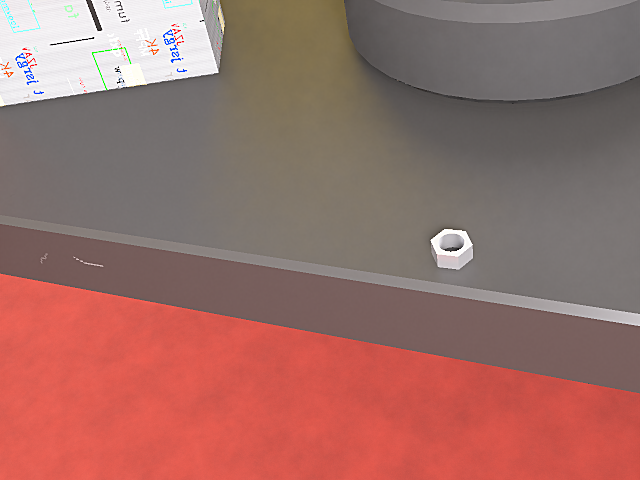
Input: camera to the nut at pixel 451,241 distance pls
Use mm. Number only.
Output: 219
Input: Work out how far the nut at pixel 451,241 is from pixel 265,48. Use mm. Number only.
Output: 132
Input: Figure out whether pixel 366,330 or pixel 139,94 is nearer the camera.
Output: pixel 366,330
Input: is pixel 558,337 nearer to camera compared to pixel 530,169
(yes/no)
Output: yes
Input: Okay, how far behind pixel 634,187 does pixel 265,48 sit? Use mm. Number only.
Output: 87
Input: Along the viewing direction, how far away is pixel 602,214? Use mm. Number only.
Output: 221
